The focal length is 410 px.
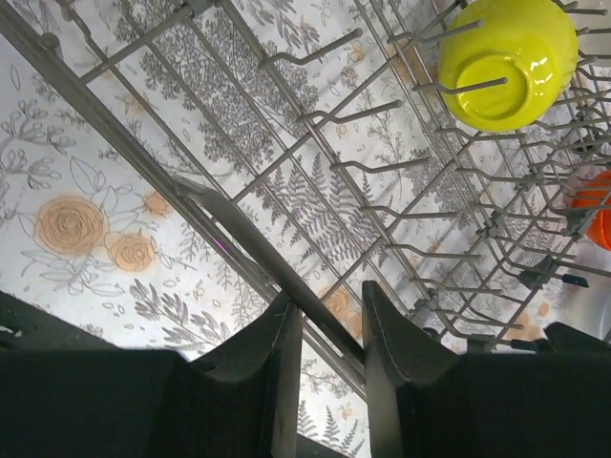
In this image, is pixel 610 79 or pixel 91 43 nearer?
pixel 91 43

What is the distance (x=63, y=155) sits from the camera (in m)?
0.273

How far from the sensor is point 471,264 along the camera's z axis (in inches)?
17.76

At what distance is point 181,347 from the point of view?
0.324m

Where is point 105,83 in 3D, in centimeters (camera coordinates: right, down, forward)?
(-12.9, -9.4, 27.7)

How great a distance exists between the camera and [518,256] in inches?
19.25

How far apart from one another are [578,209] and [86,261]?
53.3 cm

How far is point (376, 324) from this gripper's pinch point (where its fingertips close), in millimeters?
49

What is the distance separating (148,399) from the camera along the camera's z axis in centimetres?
3.6

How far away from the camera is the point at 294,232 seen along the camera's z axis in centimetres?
35.1

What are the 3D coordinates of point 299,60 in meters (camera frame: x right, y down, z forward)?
(-0.004, -0.133, 0.327)

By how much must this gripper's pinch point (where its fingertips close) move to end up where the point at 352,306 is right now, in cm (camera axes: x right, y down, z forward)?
(3.4, 5.4, 24.0)

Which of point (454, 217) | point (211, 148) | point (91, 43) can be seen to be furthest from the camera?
point (454, 217)

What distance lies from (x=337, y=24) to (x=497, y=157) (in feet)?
0.776

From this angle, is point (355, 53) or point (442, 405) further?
point (355, 53)

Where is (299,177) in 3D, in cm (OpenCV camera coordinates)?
(-0.4, -4.3, 34.6)

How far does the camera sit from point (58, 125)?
0.270 m

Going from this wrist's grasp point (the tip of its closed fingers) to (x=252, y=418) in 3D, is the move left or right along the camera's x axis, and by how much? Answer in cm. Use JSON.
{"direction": "left", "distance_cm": 1.9}

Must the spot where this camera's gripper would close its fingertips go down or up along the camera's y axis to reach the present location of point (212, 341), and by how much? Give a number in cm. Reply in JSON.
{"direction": "down", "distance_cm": 6.9}

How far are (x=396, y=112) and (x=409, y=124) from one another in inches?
0.72

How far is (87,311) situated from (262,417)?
267mm

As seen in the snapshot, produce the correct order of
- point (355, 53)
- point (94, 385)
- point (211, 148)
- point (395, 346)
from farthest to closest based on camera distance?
point (355, 53) → point (211, 148) → point (395, 346) → point (94, 385)

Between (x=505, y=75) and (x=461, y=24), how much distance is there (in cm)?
5.7

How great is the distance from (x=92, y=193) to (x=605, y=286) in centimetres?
58.3

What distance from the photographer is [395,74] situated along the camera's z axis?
372mm

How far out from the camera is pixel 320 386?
0.386 m

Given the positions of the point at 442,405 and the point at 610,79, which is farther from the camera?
the point at 610,79
